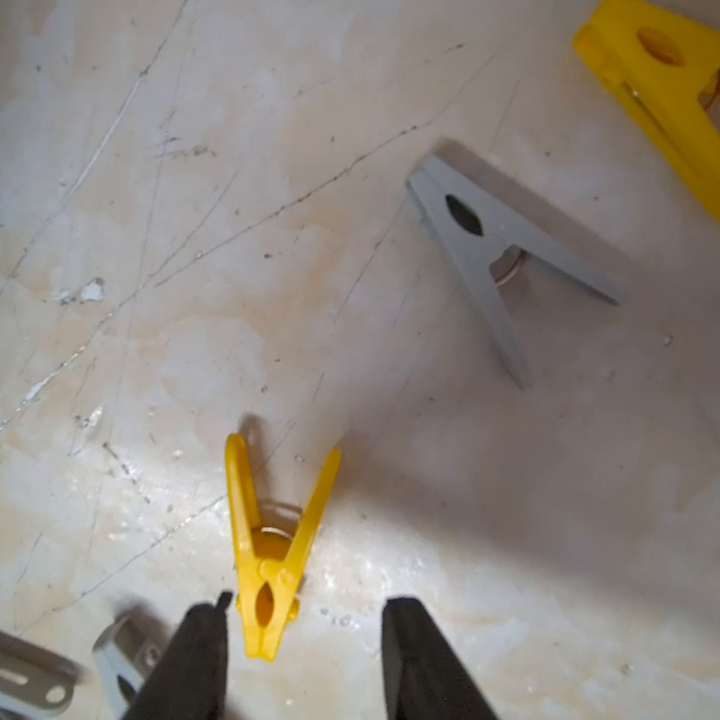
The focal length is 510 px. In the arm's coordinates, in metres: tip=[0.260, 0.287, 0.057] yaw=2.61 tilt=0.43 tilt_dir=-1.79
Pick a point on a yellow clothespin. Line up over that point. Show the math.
Yellow clothespin: pixel (271, 535)
Spot straight below the gripper: (338, 544)
Gap right in the picture ≈ -0.017 m
Gap up in the picture ≈ 0.004 m
Picture right, in the arm's axes = (cos(yaw), sin(yaw)) = (cos(2.61), sin(2.61)) = (-0.862, 0.507)
Picture up, in the arm's axes = (-sin(yaw), cos(yaw)) = (-0.507, -0.862)
Move = gap right × picture right + gap up × picture up = -0.017 × (-0.862, 0.507) + 0.004 × (-0.507, -0.862) = (0.013, -0.012) m
New position = tip + move = (0.260, 0.287) + (0.013, -0.012) = (0.273, 0.275) m
Length of the move = √(0.013² + (-0.012)²) = 0.018 m
Already lined up (within 0.02 m)? 0.018 < 0.02, so yes
